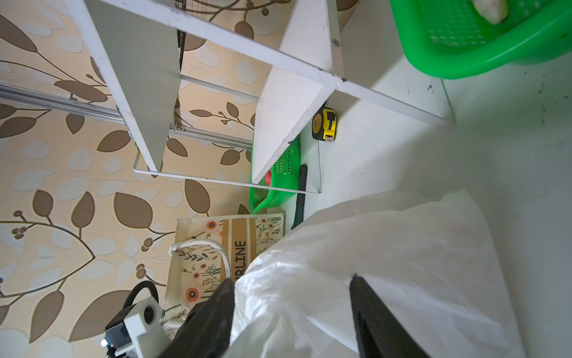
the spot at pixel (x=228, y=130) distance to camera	89.0 cm
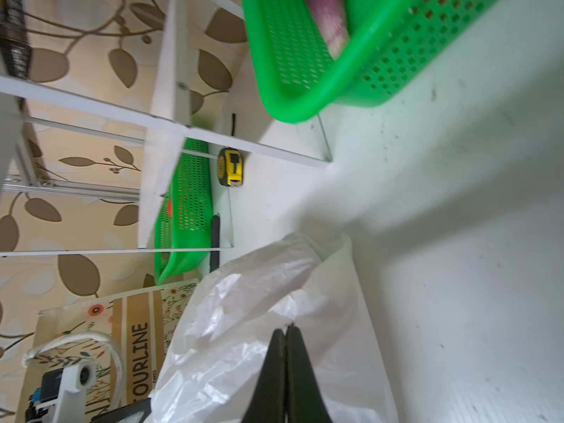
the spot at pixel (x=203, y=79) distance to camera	55.9 cm
